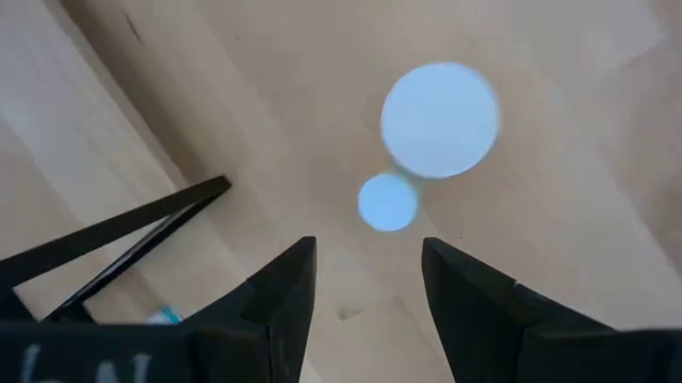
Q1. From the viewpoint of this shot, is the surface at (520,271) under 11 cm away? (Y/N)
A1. N

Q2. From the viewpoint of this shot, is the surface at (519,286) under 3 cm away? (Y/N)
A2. N

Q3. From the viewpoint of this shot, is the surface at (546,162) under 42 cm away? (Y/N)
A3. Y

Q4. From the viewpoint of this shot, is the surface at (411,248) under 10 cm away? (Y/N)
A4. N

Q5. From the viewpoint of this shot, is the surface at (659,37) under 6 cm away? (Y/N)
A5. N

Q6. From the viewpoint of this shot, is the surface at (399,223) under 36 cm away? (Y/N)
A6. Y

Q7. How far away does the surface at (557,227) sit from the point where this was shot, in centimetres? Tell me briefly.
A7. Maybe 19.4 cm.

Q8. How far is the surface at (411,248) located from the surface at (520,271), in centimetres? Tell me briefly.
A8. approx 6.5 cm

